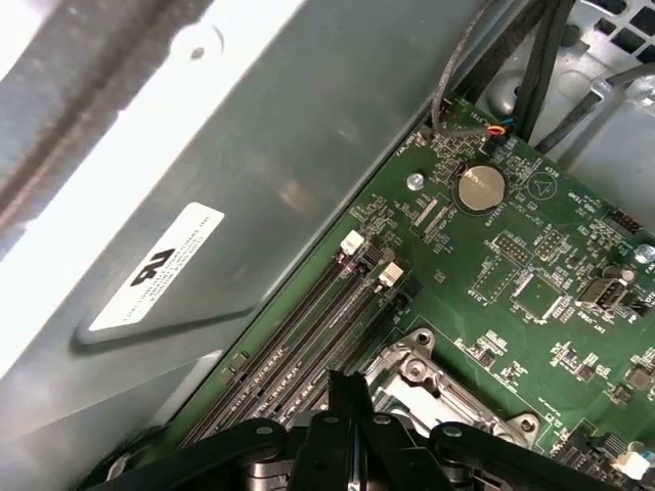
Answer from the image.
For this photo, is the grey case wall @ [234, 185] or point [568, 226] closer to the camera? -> the grey case wall @ [234, 185]
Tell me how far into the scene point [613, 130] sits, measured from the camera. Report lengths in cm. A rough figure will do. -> about 19 centimetres
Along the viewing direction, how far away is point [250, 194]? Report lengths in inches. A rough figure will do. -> about 4 inches
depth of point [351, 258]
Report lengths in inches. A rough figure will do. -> about 7 inches
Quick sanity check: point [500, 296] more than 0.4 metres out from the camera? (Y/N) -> N
